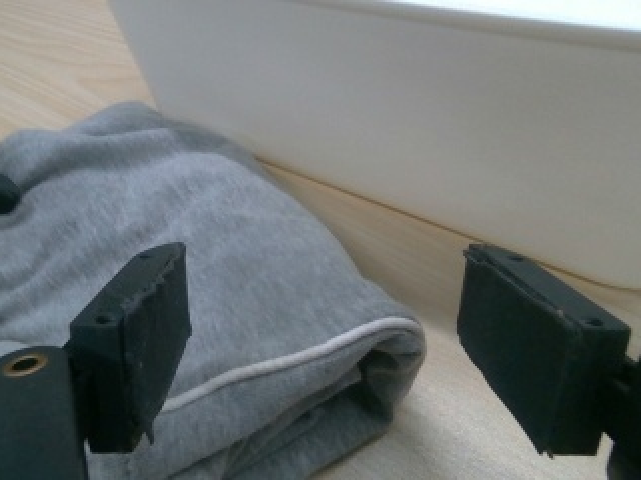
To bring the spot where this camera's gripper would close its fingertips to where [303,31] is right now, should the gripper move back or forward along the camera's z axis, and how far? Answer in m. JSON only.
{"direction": "forward", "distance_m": 0.021}

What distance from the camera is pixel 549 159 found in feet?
0.43

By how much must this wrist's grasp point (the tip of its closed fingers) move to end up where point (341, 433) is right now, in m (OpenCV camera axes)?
(0.006, 0.046, 0.007)

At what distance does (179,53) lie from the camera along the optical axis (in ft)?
0.58

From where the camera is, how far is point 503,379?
0.276ft

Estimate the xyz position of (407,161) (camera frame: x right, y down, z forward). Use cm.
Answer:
(3.1, -2.8, 16.0)

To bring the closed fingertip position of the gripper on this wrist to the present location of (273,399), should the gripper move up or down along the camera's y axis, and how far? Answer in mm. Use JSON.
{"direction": "down", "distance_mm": 25}

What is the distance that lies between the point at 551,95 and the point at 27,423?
12.7 cm

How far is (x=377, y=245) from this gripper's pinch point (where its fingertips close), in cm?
7.5

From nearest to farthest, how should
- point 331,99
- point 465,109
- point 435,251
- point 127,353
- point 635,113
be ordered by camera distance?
point 127,353 < point 635,113 < point 465,109 < point 331,99 < point 435,251

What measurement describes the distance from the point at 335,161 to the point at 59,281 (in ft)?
0.38

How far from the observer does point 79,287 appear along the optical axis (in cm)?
14.1

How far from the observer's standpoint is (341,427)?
120 mm

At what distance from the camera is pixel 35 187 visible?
0.17 metres

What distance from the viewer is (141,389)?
0.220 ft

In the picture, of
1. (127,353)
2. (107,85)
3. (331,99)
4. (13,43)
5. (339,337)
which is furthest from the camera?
(13,43)

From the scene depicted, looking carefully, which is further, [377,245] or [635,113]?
[377,245]

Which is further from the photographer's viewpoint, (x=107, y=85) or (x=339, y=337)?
(x=107, y=85)

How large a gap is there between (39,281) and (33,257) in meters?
0.01

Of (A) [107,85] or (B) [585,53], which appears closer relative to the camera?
(B) [585,53]

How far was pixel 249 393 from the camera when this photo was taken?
8.5 cm

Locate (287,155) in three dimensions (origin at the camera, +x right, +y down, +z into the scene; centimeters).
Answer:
(-1.5, -3.9, 19.7)

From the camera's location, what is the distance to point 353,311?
9.3cm

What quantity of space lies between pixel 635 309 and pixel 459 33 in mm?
118

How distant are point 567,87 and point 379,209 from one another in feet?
0.31

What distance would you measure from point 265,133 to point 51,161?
3.62 inches

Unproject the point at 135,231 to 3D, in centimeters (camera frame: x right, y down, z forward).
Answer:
(-6.7, -0.3, 15.3)
